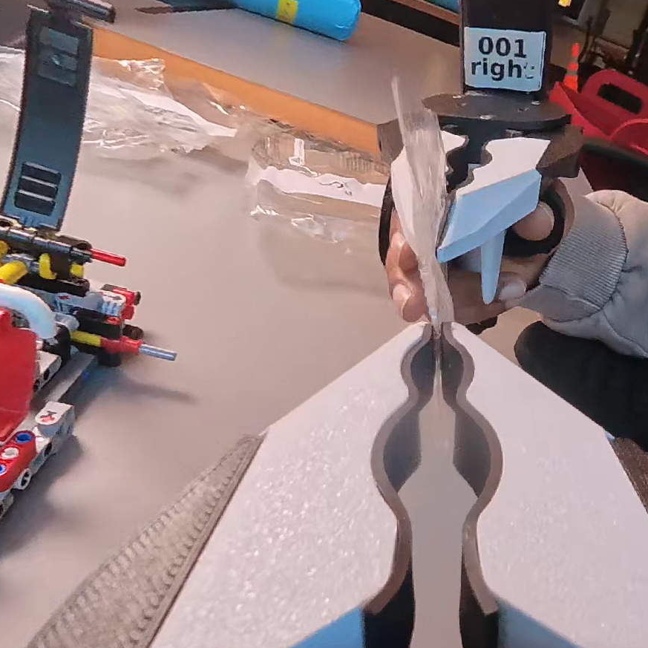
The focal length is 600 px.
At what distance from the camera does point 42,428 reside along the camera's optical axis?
0.25 metres

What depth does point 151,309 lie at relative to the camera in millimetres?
356

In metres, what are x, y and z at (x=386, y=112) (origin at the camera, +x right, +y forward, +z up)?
(0.086, 0.734, 0.246)

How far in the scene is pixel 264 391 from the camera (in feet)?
1.02

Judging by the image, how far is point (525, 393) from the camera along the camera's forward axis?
0.10 metres

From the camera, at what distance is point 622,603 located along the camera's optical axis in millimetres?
61

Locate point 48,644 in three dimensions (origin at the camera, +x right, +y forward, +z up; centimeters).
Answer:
(-2.9, 6.9, -3.5)

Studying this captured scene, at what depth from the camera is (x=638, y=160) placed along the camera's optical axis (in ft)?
2.96

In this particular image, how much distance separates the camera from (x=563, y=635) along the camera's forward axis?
0.06 meters

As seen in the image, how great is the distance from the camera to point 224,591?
2.84 inches

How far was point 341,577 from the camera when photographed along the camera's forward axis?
0.07 meters

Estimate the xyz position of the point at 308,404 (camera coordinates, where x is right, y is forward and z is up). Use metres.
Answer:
(-0.001, 0.105, -0.014)
